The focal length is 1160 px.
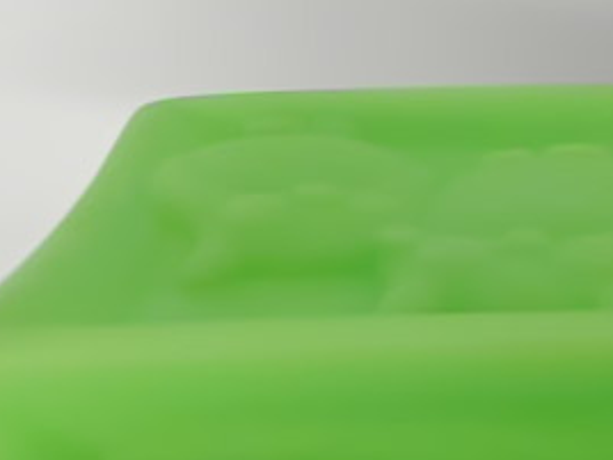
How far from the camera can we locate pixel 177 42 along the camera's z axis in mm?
244

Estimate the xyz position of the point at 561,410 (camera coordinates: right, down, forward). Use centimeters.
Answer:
(1.6, 1.1, 7.1)

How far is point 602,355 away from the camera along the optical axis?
6.9cm

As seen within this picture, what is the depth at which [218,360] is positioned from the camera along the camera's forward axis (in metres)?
0.07

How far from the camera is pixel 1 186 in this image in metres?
0.26

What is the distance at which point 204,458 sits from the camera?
73 mm

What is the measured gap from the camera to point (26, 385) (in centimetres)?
7.2

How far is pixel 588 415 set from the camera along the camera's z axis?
71mm

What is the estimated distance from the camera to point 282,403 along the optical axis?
0.07 m

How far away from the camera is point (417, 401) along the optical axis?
71 mm

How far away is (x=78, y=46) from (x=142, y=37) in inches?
0.53

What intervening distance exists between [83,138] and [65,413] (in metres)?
0.19

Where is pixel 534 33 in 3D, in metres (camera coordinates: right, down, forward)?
(0.047, -0.040, 0.233)

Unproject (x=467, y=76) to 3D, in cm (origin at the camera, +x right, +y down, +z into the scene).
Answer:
(3.3, -3.2, 23.8)
